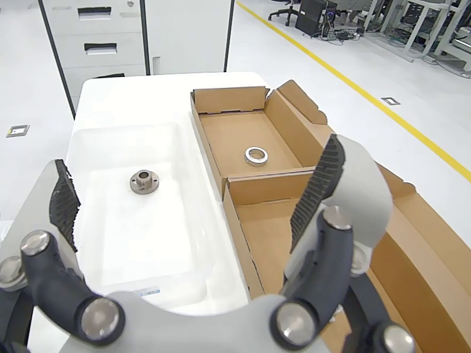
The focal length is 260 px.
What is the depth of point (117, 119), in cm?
67.0
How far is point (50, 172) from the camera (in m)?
0.103
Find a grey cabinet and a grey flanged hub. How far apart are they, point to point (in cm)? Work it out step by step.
Grey cabinet: pixel (138, 25), depth ≈ 105.2 cm
Grey flanged hub: pixel (145, 181), depth ≈ 48.8 cm
Offset in the image plane ≈ 57.0 cm
Depth offset = 105.2 − 48.8 = 56.4 cm
Total distance = √(offset in the image plane² + depth offset²) = √(57.0² + 56.4²) = 80.2 cm
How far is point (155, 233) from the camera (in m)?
0.431
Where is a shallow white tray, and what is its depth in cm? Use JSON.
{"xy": [106, 139], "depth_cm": 51.0}
